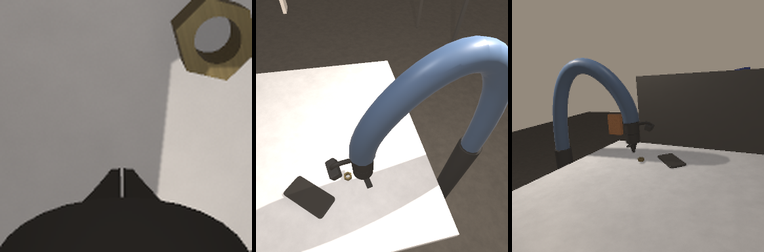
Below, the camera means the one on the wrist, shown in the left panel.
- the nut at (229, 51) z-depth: 5.2 in
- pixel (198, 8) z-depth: 4.7 in
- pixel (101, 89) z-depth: 5.8 in
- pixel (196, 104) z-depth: 5.9 in
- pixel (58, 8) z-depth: 5.2 in
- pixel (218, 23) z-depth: 5.3 in
